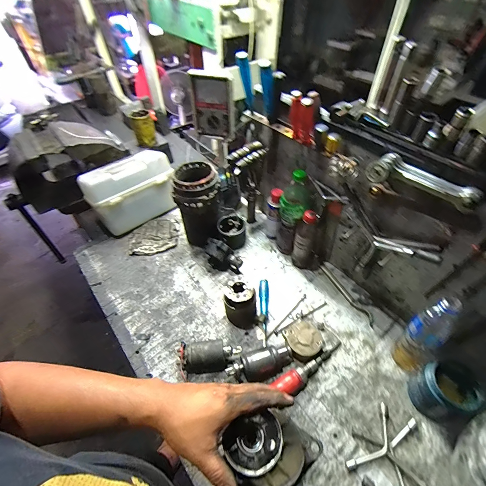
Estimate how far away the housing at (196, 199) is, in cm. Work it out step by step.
Edges: (196, 161), (196, 246)
True size ≈ 25.5 cm
Size in the image = 246 − 161 = 85 px
Focal length ≈ 270 px
Distance = focal length × true size / size in the image = 270 × 25.5 / 85 = 81.0 cm
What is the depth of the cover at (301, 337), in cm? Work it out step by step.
Edges: (294, 323), (314, 356)
True size ≈ 9.1 cm
Size in the image = √((314 − 294)² + (356 − 323)²) = 39 px
Distance = focal length × true size / size in the image = 270 × 9.1 / 39 = 63.0 cm
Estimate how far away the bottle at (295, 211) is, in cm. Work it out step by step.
Edges: (307, 174), (277, 247)
True size ≈ 21.5 cm
Size in the image = √((307 − 277)² + (247 − 174)²) = 79 px
Distance = focal length × true size / size in the image = 270 × 21.5 / 79 = 73.5 cm
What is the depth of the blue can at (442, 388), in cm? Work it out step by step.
Edges: (407, 391), (484, 392)
True size ≈ 15.1 cm
Size in the image = √((484 − 407)² + (392 − 391)²) = 77 px
Distance = focal length × true size / size in the image = 270 × 15.1 / 77 = 52.9 cm
